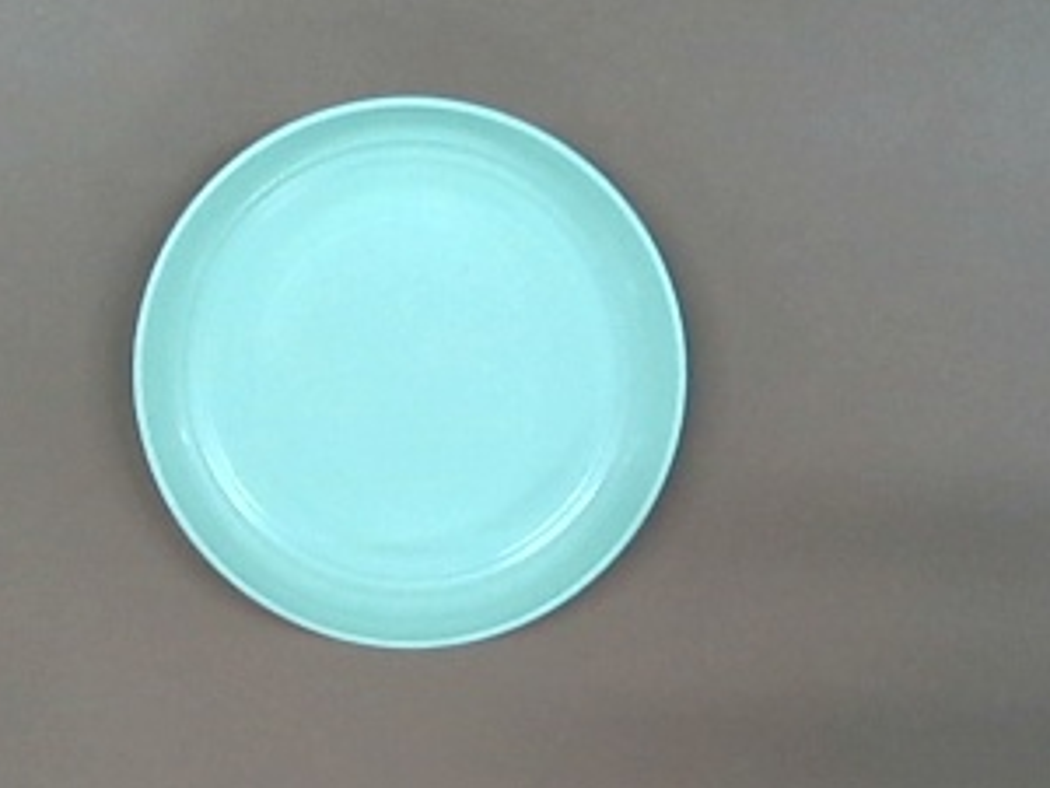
Please work out how wide the blue plate at 407,348 is. (Unit: centimetres) Just the number. Answer: 19.7
Guess how far the blue plate at 407,348 is from the lens. (Unit: centimetres) Just the number. Answer: 50.3
